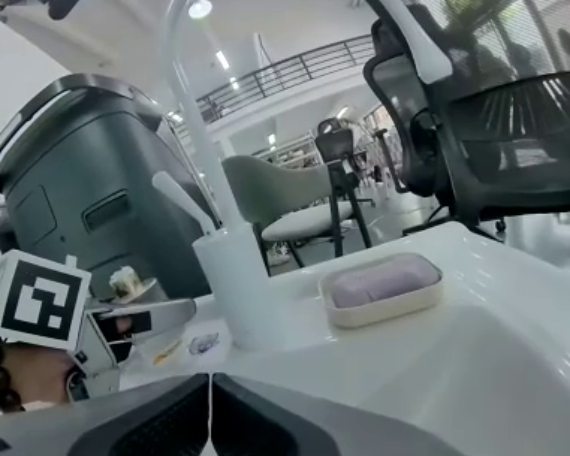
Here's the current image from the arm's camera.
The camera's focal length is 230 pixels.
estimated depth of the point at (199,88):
215 inches.
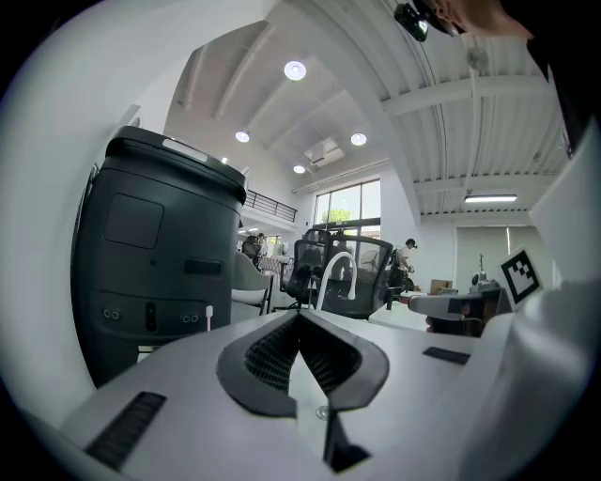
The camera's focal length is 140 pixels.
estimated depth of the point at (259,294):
39 inches.
